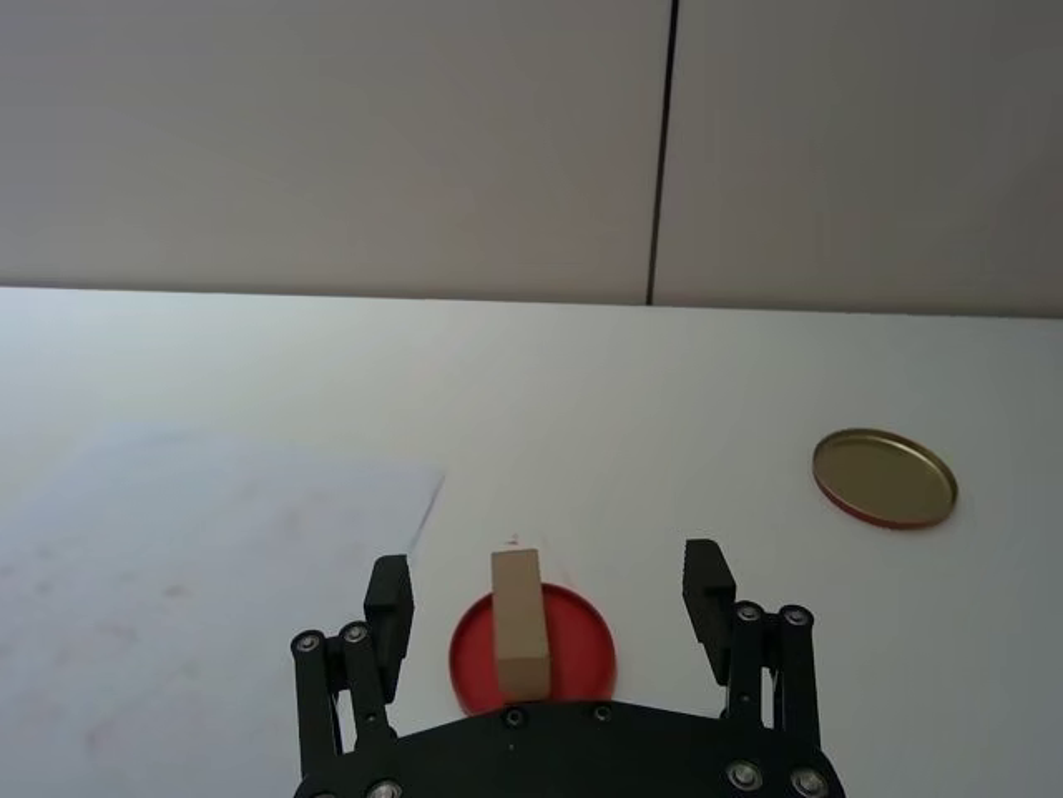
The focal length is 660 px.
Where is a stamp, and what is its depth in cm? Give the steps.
Pixel: (519, 624)
Edges: (492, 626), (545, 621)
Apparent size = sqrt((545 - 492)^2 + (626 - 621)^2) = 53 px
Physical size ≈ 1.9 cm
Distance = focal length * physical size / apparent size = 660 * 1.9 / 53 = 23.7 cm
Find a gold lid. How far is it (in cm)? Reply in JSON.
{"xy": [884, 476], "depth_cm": 32.6}
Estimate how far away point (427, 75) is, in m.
0.39
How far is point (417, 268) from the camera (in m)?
0.47
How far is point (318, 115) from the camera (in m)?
0.41
